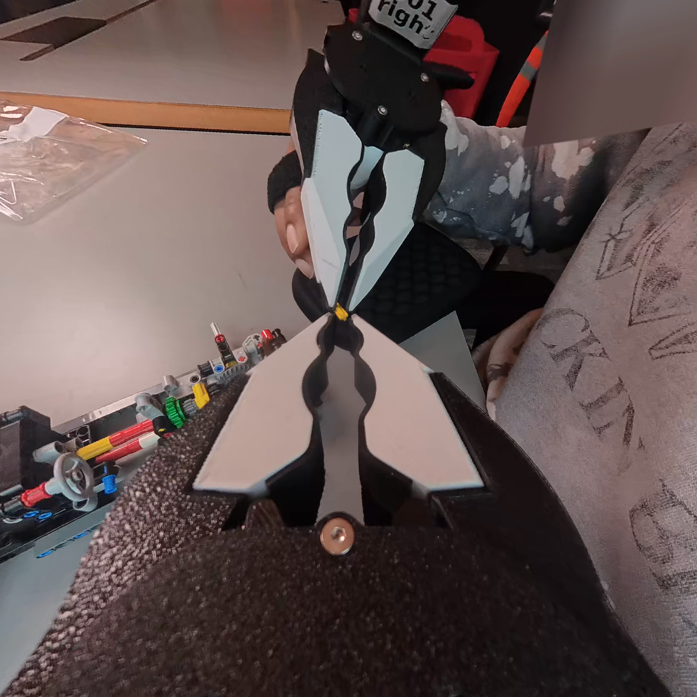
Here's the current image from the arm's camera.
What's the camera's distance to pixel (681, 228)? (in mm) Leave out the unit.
150

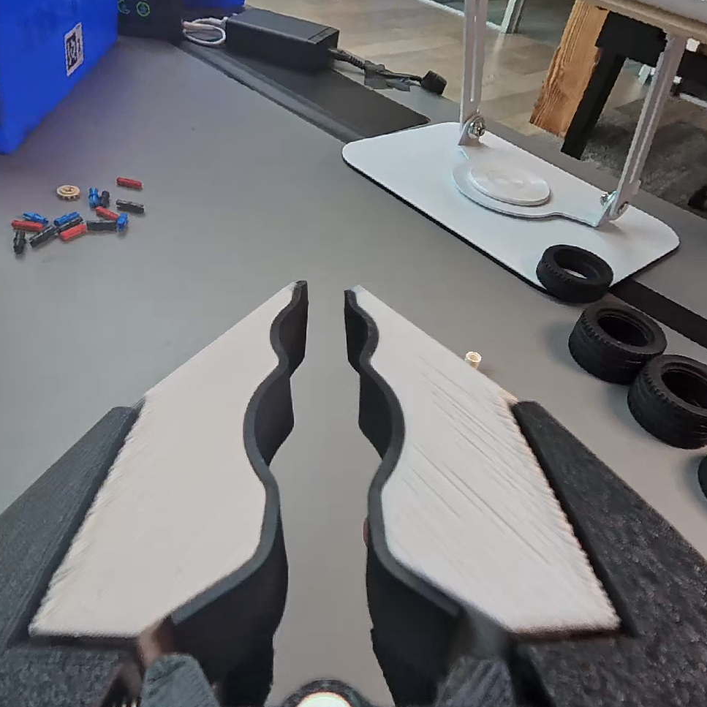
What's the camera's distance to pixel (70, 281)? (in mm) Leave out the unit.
296

